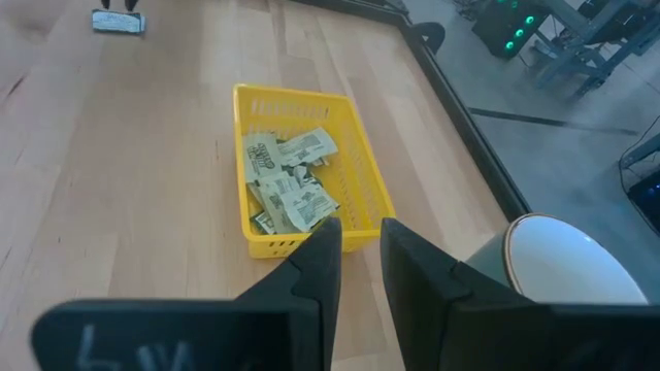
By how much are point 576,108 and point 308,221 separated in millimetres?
3485

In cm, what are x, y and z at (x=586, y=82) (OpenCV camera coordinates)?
(250.5, -99.9, 322.5)

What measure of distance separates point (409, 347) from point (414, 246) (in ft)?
0.083

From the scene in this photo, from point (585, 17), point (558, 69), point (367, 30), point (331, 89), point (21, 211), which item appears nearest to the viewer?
point (21, 211)

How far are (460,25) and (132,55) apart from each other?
142.07 inches

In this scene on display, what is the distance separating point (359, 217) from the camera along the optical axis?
0.935 feet

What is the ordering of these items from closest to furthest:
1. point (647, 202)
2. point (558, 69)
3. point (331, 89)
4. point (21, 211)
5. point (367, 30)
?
point (21, 211)
point (331, 89)
point (367, 30)
point (647, 202)
point (558, 69)

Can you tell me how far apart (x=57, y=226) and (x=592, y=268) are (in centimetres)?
33.9

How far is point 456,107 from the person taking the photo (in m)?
0.467

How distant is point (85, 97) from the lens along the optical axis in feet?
0.978

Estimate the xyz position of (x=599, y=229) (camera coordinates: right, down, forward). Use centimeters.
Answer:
(155.9, 25.4, 190.8)

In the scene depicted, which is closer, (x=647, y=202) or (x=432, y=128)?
(x=432, y=128)

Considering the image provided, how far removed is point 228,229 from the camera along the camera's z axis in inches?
10.39

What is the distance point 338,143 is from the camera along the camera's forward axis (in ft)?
1.081

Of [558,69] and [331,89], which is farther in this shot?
[558,69]

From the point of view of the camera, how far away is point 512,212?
0.370 m

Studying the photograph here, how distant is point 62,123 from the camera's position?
275 mm

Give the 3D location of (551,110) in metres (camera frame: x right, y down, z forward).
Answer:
(1.808, -0.608, 2.700)

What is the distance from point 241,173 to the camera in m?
0.233

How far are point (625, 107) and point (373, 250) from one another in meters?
4.049

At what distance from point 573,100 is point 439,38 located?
3.152 m

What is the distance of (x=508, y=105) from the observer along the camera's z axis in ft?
8.264

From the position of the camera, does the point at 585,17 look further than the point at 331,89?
Yes
